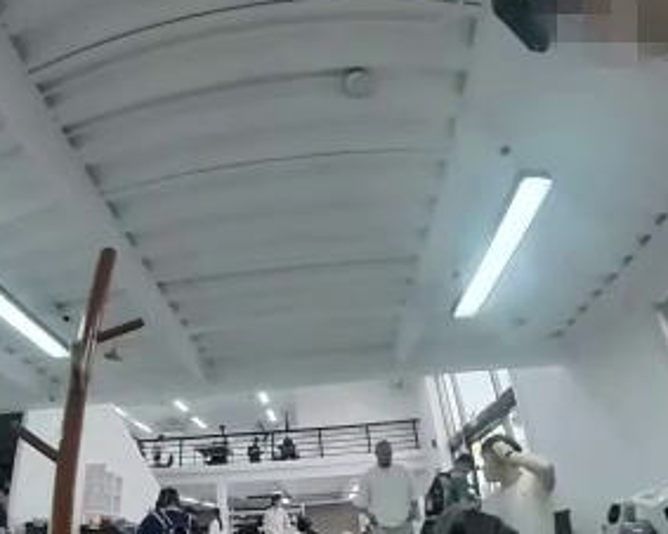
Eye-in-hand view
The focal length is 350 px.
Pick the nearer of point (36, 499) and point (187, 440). Point (36, 499) is closest.
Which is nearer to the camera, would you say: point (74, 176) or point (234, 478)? point (74, 176)
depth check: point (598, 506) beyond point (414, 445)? no
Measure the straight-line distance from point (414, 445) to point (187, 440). approx 3.69 m
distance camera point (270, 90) About 1.64 m.
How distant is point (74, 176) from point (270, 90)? Somewhere around 1.02 m.
